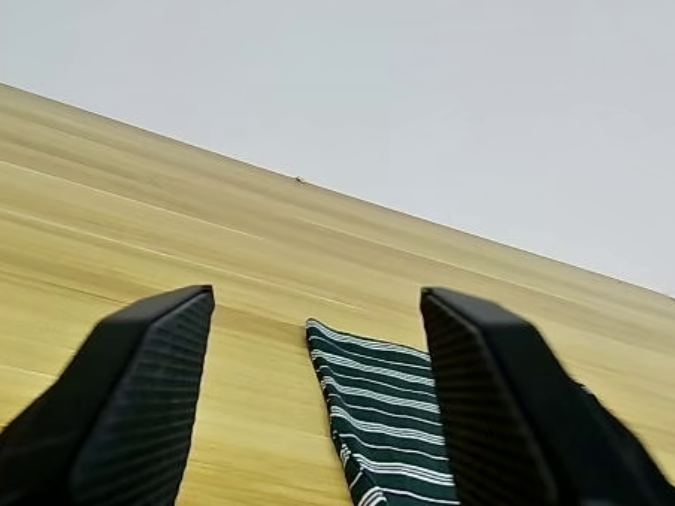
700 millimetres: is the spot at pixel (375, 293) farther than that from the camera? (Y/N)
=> N
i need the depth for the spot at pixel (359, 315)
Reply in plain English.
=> The depth is 464 millimetres.
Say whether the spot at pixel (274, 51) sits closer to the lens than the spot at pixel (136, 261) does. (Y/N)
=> N
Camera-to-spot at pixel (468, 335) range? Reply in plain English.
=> Looks like 75 millimetres.
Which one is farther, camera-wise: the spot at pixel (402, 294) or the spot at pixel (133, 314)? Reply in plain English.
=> It's the spot at pixel (402, 294).
